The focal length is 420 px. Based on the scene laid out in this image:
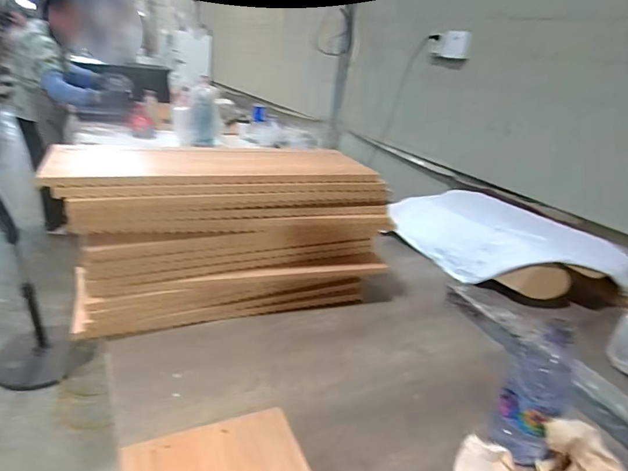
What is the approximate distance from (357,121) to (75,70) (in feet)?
5.909

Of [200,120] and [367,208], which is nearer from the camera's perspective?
[367,208]

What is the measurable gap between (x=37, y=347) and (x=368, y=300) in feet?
4.996

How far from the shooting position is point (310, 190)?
27.10 inches

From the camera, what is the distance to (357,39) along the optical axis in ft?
5.709

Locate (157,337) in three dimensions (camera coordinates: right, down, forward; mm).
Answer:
(-252, 164, 669)

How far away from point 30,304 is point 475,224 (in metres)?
1.646

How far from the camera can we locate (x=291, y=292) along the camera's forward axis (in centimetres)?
78.0

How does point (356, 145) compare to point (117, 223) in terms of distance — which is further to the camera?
point (356, 145)

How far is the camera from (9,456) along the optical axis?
4.412ft

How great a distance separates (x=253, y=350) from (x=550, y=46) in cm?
117.8

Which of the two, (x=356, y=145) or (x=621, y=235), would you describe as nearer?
(x=621, y=235)

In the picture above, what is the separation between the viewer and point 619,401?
1.906ft

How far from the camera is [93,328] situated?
635 mm

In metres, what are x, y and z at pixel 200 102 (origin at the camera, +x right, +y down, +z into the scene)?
(-0.485, -0.569, 1.785)

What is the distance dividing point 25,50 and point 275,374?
7.698 ft

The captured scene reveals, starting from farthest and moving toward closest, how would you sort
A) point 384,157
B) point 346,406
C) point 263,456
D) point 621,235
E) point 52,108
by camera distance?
point 52,108
point 384,157
point 621,235
point 346,406
point 263,456

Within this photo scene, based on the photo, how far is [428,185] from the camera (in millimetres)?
1509

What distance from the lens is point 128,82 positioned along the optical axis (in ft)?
8.275

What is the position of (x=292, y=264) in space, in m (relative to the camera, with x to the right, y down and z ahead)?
(-0.040, 0.054, 0.773)

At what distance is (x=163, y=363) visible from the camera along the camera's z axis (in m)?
0.616

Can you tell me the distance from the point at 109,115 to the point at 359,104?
1.412m

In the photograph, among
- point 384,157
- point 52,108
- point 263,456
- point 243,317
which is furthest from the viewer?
point 52,108
